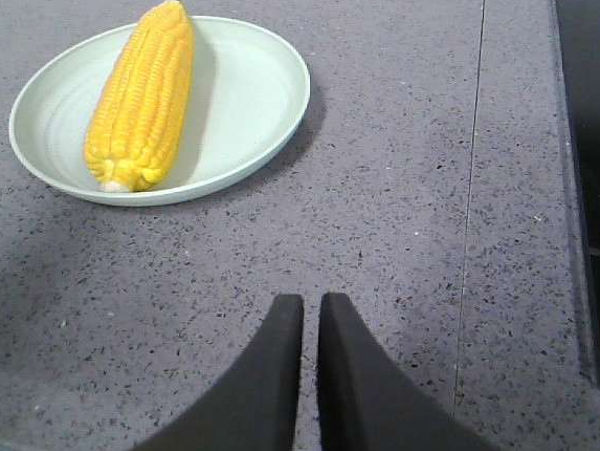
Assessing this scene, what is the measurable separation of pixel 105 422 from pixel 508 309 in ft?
0.637

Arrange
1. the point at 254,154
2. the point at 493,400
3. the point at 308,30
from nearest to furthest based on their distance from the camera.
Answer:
1. the point at 493,400
2. the point at 254,154
3. the point at 308,30

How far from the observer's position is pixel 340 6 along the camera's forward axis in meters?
0.467

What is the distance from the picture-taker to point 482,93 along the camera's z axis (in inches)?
14.38

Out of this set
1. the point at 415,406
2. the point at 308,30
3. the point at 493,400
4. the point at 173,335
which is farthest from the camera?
the point at 308,30

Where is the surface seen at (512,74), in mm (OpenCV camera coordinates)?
(158, -112, 378)

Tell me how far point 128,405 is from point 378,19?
0.364 metres

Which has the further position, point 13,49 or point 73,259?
point 13,49

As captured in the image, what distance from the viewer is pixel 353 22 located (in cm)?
44.6

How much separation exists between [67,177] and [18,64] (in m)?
0.192

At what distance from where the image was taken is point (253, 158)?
29.8 cm

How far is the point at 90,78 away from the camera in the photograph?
37.7cm

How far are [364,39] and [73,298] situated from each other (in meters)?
0.300

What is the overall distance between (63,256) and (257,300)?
0.116 metres

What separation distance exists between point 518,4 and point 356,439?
1.567 ft

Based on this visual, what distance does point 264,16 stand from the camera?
1.528ft

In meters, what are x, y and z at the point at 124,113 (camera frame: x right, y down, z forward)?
(-0.101, -0.064, 0.297)

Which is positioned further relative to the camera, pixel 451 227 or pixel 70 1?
pixel 70 1

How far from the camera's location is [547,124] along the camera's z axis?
1.112 feet

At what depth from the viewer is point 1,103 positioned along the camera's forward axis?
40.3cm

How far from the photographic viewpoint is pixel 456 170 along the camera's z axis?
31.8 cm

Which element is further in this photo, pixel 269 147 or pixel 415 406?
pixel 269 147

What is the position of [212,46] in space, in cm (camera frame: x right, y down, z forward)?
(-7.0, -14.3, 40.9)
